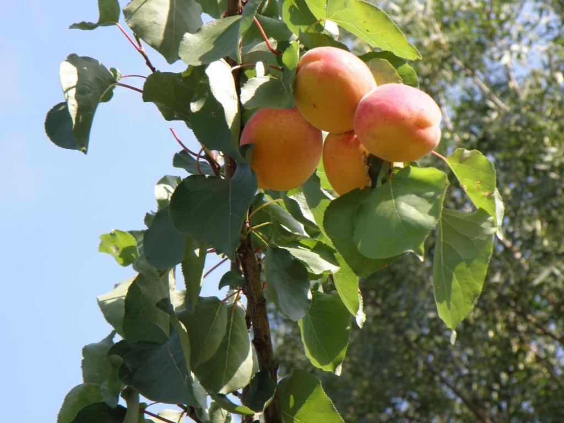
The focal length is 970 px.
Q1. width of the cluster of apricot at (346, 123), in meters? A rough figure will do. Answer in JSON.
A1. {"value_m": 0.12}

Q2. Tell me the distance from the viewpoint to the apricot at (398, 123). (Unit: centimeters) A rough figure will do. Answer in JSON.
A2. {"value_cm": 55}

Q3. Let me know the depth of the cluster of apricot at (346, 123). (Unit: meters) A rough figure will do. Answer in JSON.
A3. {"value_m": 0.59}

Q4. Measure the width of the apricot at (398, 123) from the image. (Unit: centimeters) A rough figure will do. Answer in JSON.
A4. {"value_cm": 5}

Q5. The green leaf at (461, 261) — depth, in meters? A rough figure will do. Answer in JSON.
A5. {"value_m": 0.58}

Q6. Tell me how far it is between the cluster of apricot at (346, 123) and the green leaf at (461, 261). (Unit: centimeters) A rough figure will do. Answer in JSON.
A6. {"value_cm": 11}

